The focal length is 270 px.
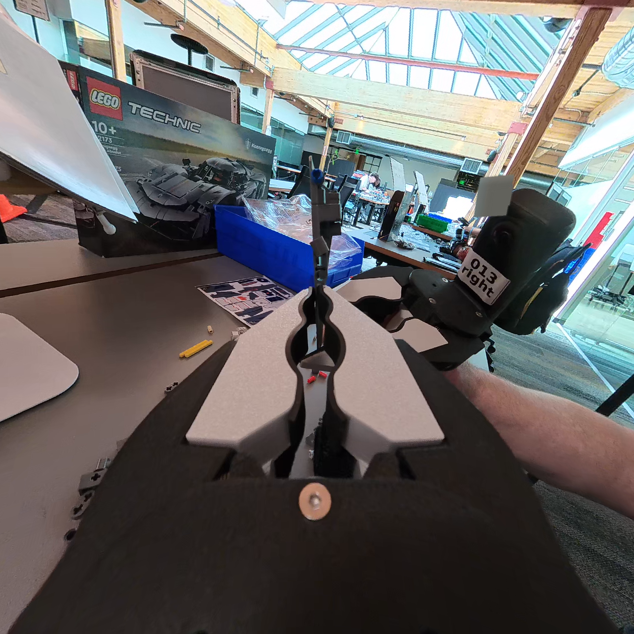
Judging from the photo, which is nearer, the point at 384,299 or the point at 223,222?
the point at 384,299

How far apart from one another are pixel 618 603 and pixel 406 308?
1.470 meters

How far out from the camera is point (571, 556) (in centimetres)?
96.6

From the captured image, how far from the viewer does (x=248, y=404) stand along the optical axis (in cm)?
7.2

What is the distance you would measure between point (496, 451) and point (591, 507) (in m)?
1.810

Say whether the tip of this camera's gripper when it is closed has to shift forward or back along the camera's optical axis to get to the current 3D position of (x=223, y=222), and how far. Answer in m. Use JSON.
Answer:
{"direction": "forward", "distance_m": 0.420}

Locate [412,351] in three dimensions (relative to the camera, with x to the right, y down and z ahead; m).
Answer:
(0.032, 0.012, 0.090)

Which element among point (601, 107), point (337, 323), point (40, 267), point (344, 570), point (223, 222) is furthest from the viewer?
point (601, 107)

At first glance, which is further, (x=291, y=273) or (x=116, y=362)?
(x=291, y=273)

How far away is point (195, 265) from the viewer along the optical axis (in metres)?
0.528

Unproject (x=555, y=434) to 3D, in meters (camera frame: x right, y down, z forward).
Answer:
(0.243, 0.119, 0.271)

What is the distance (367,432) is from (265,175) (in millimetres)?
720

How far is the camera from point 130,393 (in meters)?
0.247

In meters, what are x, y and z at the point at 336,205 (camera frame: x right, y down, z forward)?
(0.010, -0.056, 0.134)

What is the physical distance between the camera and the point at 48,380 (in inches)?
9.20

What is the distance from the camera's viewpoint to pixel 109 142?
0.398 meters

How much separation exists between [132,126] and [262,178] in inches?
11.41

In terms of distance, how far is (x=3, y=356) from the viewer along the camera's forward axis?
24.4 centimetres

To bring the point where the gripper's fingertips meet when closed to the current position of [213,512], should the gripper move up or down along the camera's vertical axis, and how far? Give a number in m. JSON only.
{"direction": "down", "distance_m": 0.051}

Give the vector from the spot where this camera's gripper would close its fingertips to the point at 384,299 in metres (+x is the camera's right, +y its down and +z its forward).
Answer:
(0.049, 0.002, 0.043)

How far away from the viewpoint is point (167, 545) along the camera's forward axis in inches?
1.73

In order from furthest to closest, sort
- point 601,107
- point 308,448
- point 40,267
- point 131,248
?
point 601,107
point 131,248
point 40,267
point 308,448

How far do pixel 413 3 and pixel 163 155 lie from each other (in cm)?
446.2

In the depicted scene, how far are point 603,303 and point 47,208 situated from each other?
6.160m

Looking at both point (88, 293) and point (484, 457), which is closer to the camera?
point (484, 457)

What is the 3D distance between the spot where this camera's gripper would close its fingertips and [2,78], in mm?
308

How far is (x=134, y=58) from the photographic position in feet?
2.068
